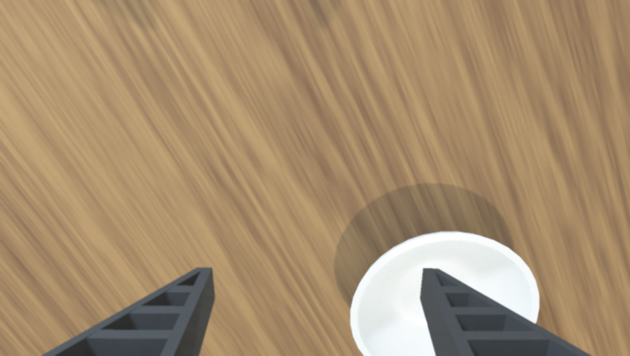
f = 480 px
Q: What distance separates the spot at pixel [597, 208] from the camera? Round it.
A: 9 in
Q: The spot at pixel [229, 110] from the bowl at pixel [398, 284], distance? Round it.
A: 4 in
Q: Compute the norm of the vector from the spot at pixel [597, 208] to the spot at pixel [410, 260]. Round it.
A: 3 in
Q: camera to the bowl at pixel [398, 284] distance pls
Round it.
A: 9 in
